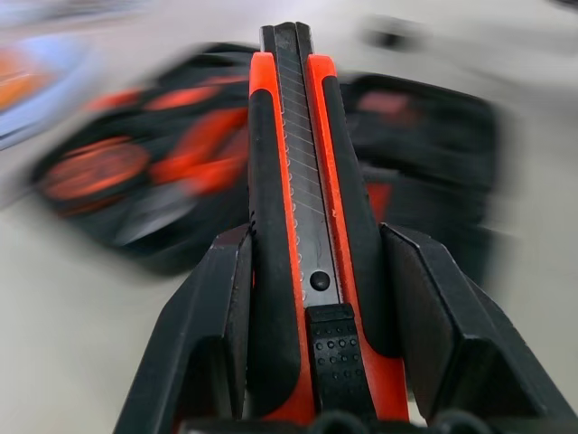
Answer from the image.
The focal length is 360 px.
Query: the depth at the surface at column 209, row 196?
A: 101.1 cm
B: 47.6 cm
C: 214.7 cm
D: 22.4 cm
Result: D
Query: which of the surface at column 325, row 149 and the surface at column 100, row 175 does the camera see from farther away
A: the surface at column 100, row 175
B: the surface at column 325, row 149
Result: A
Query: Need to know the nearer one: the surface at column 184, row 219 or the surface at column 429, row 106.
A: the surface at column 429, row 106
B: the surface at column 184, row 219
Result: B
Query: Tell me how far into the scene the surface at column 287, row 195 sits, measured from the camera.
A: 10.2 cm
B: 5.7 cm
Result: A
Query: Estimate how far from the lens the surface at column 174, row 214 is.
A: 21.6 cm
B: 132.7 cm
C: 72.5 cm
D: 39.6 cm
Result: A
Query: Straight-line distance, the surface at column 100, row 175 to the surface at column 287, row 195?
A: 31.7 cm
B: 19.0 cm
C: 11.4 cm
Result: B
